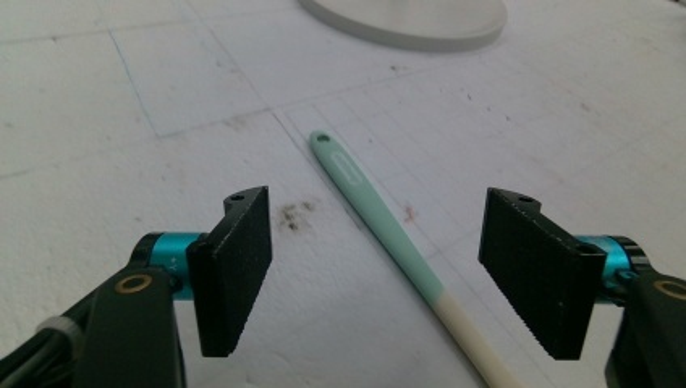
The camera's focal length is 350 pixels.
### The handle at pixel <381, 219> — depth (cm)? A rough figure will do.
It's 16 centimetres away.

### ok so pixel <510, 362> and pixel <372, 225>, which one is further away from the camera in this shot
That's pixel <372, 225>.

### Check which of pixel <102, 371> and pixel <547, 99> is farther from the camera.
Pixel <547, 99> sits farther back.

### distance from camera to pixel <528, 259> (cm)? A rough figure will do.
8 centimetres from the camera.

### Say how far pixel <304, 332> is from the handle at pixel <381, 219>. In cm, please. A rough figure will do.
It's about 6 centimetres.

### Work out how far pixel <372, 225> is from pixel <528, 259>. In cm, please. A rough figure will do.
Straight line: 8 centimetres.

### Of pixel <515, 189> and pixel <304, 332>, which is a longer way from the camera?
I'd go with pixel <515, 189>.

